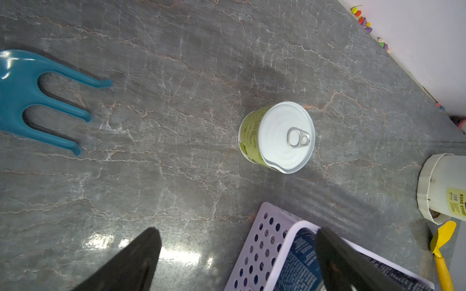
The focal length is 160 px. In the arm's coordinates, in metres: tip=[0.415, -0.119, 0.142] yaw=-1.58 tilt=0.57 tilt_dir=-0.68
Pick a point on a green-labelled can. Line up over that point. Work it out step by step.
Green-labelled can: at (276, 137)
Going straight down, the gripper lands at: (199, 181)
Offset right in the picture ≈ 0.073 m
Offset up in the picture ≈ 0.054 m
Picture right, in the arm's axes = (cos(yaw), sin(yaw)) = (cos(-1.58), sin(-1.58)) = (-0.009, -1.000)
Picture up, in the arm's axes = (-sin(yaw), cos(yaw)) = (1.000, -0.009)
Move = offset right × picture right + offset up × picture up = 0.073 × (-0.009, -1.000) + 0.054 × (1.000, -0.009) = (0.053, -0.073) m
Target = tip + move = (0.415, -0.119) + (0.053, -0.073) = (0.468, -0.192) m
Length of the move = √(0.053² + (-0.073)²) = 0.090 m
Lined up to begin with (within 0.02 m)? 0.090 ≥ 0.02, so no
